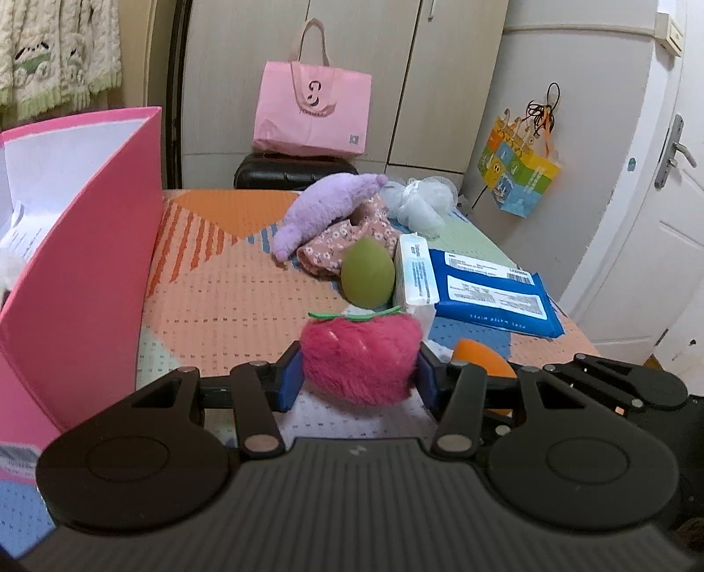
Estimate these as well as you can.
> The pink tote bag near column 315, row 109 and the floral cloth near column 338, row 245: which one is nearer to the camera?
The floral cloth is closer.
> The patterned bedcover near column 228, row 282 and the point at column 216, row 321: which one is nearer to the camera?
The point at column 216, row 321 is closer.
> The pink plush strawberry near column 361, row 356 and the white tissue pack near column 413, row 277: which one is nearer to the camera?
The pink plush strawberry is closer.
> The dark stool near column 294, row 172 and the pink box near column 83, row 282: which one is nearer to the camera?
The pink box is closer.
